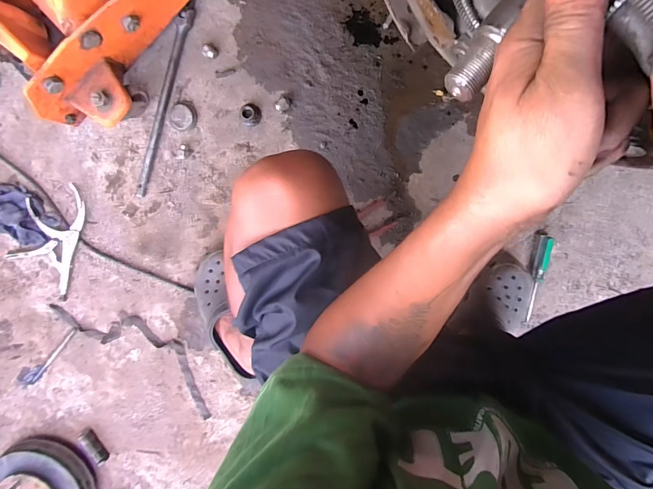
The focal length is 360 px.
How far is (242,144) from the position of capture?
0.70 metres

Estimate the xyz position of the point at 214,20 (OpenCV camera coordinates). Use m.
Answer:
(-0.208, -0.415, 0.678)

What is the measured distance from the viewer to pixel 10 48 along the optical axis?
540 millimetres

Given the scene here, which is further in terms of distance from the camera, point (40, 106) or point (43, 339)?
point (43, 339)

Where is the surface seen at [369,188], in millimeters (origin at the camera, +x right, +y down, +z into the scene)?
(83, -109, 709)

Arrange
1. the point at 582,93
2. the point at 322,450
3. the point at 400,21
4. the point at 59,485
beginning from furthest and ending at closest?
the point at 59,485 → the point at 400,21 → the point at 322,450 → the point at 582,93

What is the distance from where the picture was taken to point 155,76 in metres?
0.69

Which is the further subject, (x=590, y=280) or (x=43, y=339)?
(x=43, y=339)

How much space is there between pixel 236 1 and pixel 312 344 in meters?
0.66

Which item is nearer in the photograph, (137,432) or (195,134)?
(195,134)

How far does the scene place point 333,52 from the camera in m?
0.67

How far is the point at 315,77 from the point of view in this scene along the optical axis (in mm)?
680

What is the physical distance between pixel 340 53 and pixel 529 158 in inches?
23.84

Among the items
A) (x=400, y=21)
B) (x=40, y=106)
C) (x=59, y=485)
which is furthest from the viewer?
(x=59, y=485)

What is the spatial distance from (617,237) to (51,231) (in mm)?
1110

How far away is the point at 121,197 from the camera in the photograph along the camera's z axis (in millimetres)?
743

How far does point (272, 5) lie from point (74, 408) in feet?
3.07

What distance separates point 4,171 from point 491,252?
0.94 m

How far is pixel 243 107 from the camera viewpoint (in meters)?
0.69

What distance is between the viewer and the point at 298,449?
226mm

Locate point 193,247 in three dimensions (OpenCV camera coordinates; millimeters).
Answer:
(-272, 7, 746)

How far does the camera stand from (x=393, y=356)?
0.916ft

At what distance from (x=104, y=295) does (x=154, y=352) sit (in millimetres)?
160
